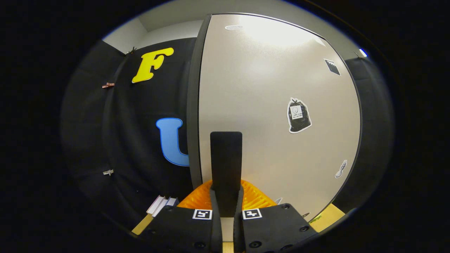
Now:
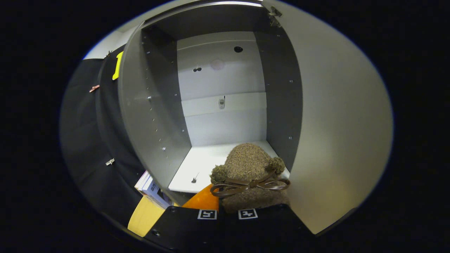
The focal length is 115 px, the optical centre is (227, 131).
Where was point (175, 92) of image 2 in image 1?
hidden
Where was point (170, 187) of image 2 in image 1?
hidden
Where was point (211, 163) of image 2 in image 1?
hidden
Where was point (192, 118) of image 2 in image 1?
hidden
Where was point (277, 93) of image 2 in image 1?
hidden
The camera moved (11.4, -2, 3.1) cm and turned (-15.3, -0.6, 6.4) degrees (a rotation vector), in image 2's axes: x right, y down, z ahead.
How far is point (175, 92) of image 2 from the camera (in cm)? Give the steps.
In image 1: hidden, so can't triangulate
Depth ≈ 37.9 cm
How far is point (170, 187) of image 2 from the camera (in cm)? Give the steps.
In image 1: hidden, so can't triangulate
Depth ≈ 25.8 cm
